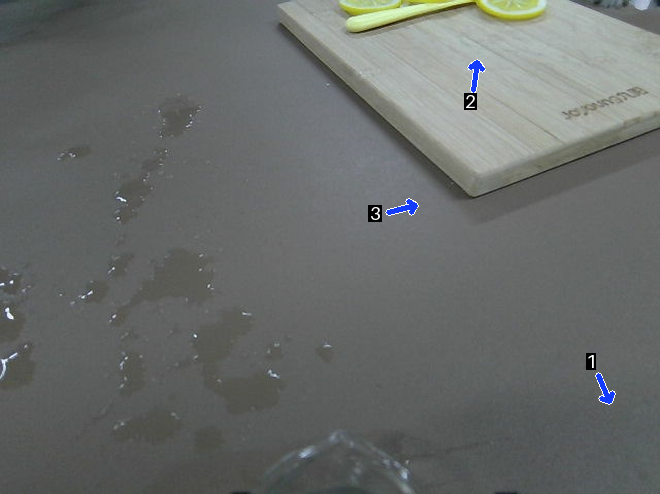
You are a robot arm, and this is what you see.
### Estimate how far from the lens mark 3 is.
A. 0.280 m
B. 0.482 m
A.

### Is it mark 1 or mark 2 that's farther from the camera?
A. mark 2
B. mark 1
A.

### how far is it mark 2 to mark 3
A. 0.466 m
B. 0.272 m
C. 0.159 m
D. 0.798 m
C.

